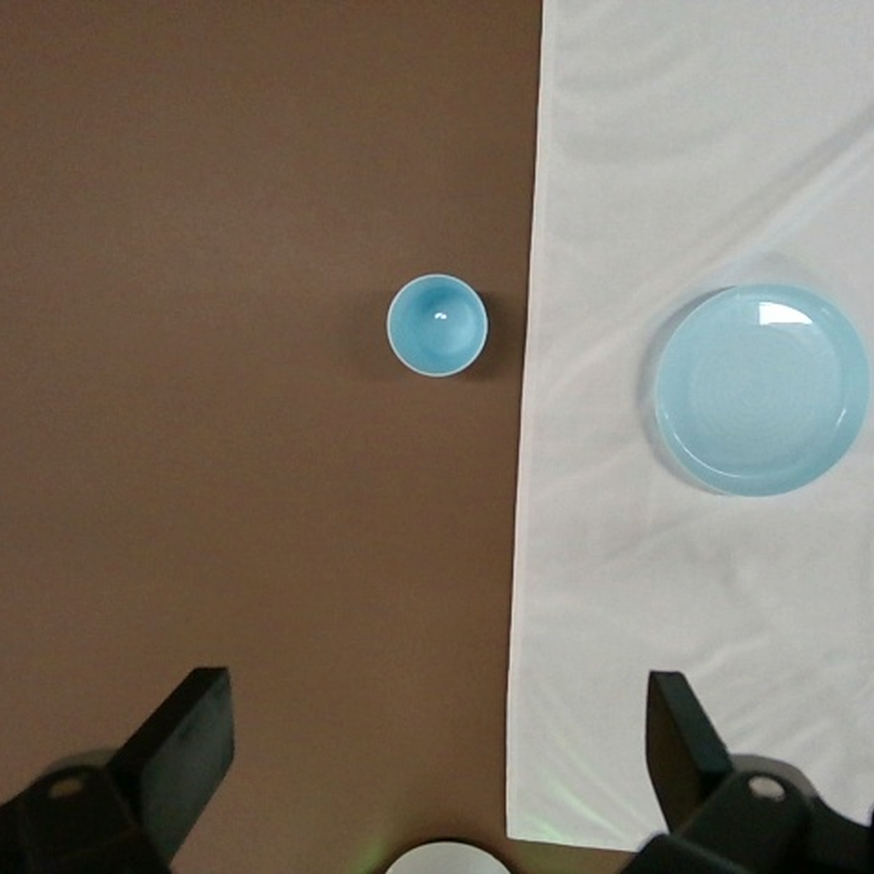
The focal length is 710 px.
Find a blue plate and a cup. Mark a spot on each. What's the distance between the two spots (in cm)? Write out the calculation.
Blue plate: at (758, 390), depth ≈ 61.6 cm
Cup: at (436, 325), depth ≈ 60.9 cm
Offset in the image plane ≈ 28.7 cm
Depth offset = 61.6 - 60.9 = 0.7 cm
Total distance = √(offset in the image plane² + depth offset²) = √(28.7² + 0.7²) = 28.7 cm
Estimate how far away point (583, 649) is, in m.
0.67
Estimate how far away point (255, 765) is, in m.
0.70
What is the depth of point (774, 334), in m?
0.61
